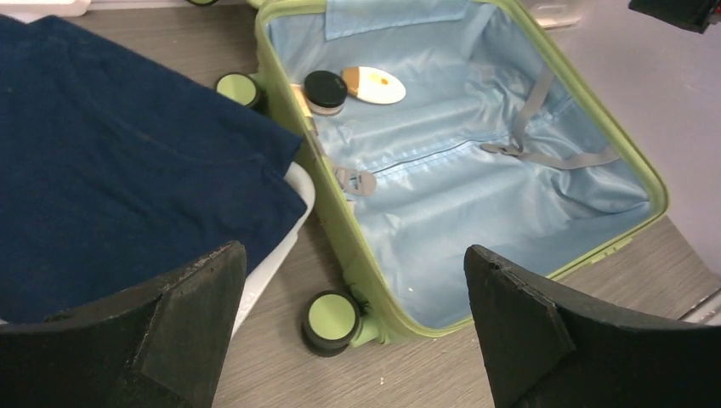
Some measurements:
jaw tips to the dark blue garment seen at (x=139, y=183) forward along the tool axis ... 121 mm
the dark blue garment seen at (x=139, y=183) left/right of gripper ... left
end effector tip to the round black cap distance ... 405 mm
